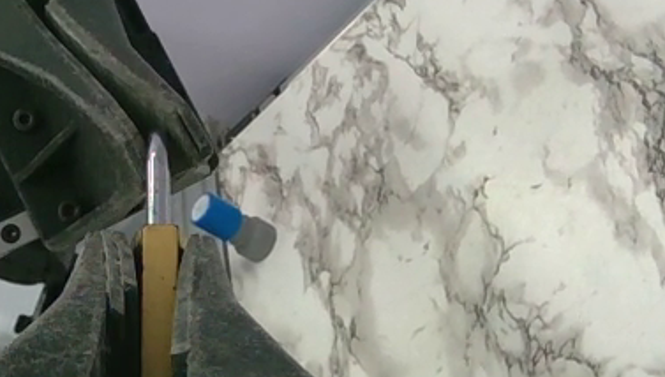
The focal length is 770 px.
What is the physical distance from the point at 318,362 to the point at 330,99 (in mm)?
229

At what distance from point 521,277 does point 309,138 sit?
0.255m

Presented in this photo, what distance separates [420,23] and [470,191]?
174 millimetres

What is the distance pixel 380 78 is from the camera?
1.977ft

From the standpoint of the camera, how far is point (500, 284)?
0.432 meters

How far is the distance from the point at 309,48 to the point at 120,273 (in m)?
0.656

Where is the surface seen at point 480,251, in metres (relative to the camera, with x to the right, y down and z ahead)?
(0.080, 0.034, 0.451)

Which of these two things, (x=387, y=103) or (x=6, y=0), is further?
(x=387, y=103)

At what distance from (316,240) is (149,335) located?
464 mm

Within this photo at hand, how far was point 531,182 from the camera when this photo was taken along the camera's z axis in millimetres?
450

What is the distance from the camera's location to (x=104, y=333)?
0.090 meters

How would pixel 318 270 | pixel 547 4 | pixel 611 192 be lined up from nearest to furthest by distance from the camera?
pixel 611 192 < pixel 547 4 < pixel 318 270

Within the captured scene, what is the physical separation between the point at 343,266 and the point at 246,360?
44.6 centimetres

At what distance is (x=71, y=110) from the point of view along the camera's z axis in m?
0.187

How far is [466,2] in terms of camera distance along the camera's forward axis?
57.0 cm

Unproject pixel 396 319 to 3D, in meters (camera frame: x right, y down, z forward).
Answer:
(0.035, 0.077, 0.473)

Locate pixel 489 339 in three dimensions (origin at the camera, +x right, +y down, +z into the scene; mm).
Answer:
(78, 77, 421)

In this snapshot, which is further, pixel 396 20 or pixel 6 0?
pixel 396 20

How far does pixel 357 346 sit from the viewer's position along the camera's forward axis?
0.484 meters

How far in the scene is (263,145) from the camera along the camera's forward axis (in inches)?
26.87

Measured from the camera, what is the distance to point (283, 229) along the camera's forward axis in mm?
597

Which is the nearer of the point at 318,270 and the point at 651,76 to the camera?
the point at 651,76

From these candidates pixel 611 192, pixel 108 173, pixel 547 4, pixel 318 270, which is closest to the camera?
pixel 108 173
